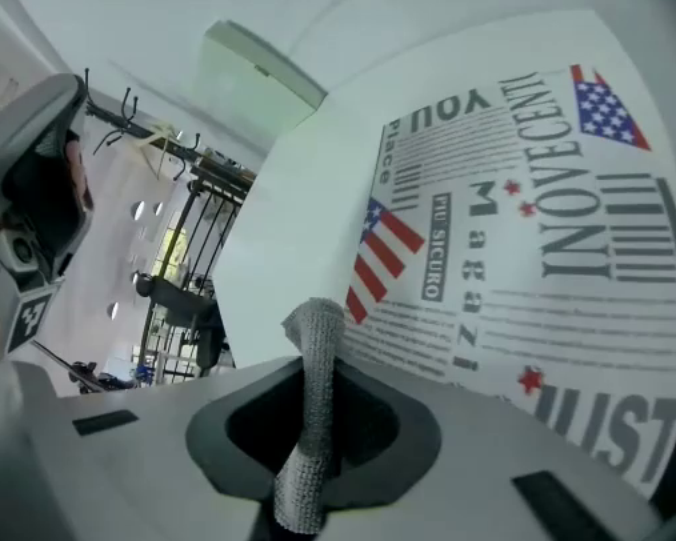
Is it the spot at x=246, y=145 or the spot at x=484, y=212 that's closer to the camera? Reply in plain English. I'd say the spot at x=484, y=212.
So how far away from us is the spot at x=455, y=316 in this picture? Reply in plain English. About 81 millimetres.
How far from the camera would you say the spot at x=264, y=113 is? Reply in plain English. That's 460 millimetres.
